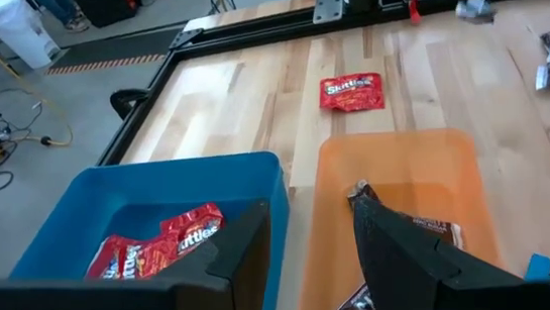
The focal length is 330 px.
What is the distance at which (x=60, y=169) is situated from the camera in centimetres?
216.5

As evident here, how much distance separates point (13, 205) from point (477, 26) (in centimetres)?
253.3

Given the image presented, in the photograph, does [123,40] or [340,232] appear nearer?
[340,232]

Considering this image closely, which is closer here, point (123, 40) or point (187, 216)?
point (187, 216)

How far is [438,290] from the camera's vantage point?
0.188ft

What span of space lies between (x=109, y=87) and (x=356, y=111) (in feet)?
9.267

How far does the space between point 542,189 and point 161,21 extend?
12.314 feet

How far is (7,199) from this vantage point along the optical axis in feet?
6.919

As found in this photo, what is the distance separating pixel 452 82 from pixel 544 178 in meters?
0.162

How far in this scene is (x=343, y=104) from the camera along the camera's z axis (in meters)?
0.423

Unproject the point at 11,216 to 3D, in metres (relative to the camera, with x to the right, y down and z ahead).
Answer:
(-1.570, 0.367, 1.973)

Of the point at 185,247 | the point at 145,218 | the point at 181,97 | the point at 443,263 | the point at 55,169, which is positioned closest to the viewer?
the point at 443,263

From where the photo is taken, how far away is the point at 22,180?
2214mm

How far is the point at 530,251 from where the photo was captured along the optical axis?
25.4 centimetres

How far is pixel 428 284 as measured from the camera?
0.061 meters

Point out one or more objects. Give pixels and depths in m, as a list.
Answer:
- blue bin (139,220): 0.401 m
- orange bin (401,180): 0.329 m

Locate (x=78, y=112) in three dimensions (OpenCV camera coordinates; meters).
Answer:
(-1.570, -0.338, 2.632)

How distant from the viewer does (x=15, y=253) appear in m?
1.738
